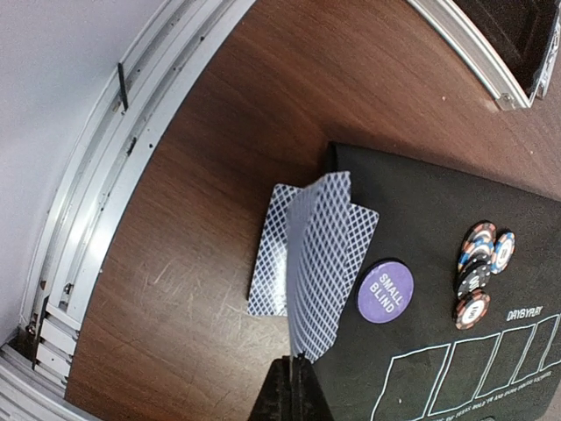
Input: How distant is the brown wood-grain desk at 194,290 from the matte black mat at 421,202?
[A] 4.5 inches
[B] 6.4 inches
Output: [B]
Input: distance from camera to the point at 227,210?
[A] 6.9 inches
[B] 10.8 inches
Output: [A]
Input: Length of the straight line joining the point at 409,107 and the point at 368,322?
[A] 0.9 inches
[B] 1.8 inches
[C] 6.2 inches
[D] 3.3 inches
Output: [C]
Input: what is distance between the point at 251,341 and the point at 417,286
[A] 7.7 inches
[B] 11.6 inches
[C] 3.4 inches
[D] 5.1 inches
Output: [D]
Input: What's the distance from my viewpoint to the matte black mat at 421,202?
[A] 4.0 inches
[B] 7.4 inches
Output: [B]
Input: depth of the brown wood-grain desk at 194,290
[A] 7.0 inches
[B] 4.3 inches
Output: [A]
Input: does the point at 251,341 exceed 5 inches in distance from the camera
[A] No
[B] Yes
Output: [B]
